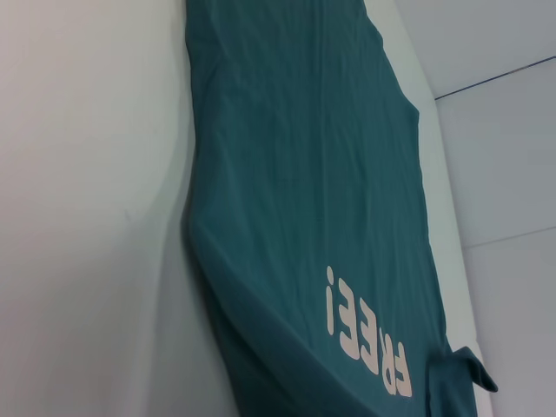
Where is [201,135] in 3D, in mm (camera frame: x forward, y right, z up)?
(261, -35, 38)

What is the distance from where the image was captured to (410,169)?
72.3 centimetres

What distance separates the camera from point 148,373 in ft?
0.623

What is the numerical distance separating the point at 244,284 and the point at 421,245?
46.7cm

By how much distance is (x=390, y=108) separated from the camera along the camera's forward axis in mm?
707

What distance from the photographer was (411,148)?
2.501ft

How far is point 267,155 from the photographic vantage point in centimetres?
31.7

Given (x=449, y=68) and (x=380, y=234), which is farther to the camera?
(x=449, y=68)

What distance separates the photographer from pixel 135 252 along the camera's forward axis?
200 mm

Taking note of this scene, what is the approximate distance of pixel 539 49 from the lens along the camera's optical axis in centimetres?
108.6

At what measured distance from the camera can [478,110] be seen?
1144mm

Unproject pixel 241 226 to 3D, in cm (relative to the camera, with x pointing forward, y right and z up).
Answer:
(26.5, -1.5, -0.7)

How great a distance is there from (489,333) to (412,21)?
60.9 centimetres

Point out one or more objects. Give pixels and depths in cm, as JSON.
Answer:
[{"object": "shirt", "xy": [304, 174], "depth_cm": 37.1}]

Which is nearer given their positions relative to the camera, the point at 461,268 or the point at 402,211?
the point at 402,211

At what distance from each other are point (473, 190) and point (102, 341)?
1.001 meters

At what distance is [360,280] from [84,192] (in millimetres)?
279

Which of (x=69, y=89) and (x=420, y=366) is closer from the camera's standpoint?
(x=69, y=89)
